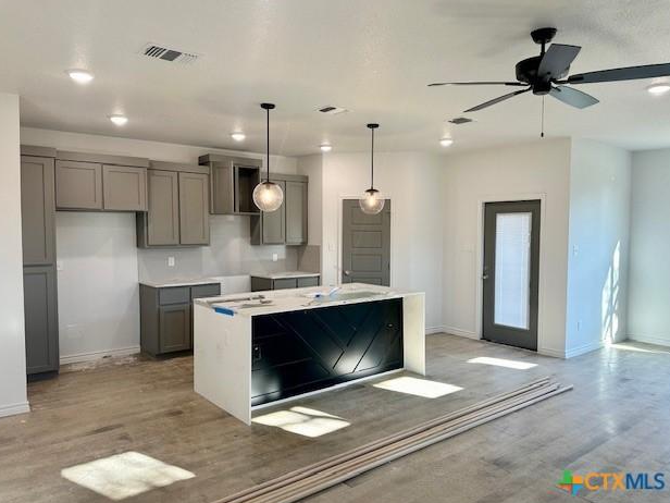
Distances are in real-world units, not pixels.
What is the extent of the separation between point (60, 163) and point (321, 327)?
3271 millimetres

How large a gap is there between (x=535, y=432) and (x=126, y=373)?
404 centimetres

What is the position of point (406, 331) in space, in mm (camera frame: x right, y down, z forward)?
(774, 868, 5216)

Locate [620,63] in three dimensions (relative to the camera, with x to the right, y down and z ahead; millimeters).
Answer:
(1910, -1255, 3209)

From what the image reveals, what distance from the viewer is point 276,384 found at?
166 inches

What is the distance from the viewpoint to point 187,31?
107 inches

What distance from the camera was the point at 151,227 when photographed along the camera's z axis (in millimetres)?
5738

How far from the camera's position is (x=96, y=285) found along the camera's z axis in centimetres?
571

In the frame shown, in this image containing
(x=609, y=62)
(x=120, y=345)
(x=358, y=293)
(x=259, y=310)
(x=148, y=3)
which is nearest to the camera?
(x=148, y=3)

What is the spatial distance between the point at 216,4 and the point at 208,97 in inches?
67.4

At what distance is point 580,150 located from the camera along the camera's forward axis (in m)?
5.87

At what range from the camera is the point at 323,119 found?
490 cm

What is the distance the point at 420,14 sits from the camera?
2.51m

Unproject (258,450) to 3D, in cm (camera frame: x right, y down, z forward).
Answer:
(-54, 140, 339)

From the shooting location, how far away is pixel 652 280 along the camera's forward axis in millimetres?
6649

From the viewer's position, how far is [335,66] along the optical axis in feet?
10.9

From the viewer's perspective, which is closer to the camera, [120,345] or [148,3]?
[148,3]

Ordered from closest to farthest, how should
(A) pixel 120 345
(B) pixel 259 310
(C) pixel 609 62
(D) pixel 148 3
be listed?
(D) pixel 148 3 → (C) pixel 609 62 → (B) pixel 259 310 → (A) pixel 120 345

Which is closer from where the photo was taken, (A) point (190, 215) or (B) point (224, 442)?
(B) point (224, 442)

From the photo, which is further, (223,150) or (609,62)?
(223,150)

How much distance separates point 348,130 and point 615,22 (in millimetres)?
3162

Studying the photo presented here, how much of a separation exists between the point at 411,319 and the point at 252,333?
193 cm

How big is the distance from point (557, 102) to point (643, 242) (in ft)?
11.9
